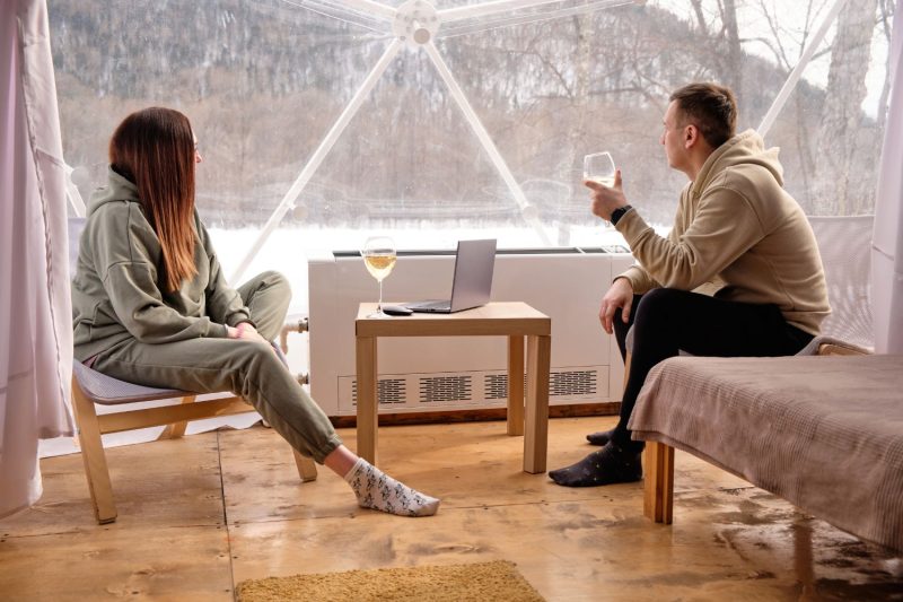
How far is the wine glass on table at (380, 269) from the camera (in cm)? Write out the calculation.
Endpoints: (366, 238), (383, 314)
Actual span ≈ 24.9 cm
Span in pixels = √((383 − 366)² + (314 − 238)²) = 78 px
Focal length ≈ 1010 px
Distance = focal length × actual span ÷ span in pixels = 1010 × 24.9 ÷ 78 = 322.4 cm
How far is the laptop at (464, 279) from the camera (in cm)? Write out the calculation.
Endpoints: (494, 239), (430, 314)
Actual span ≈ 32.5 cm
Span in pixels = √((494 − 430)² + (314 − 239)²) = 99 px
Distance = focal length × actual span ÷ span in pixels = 1010 × 32.5 ÷ 99 = 331.6 cm
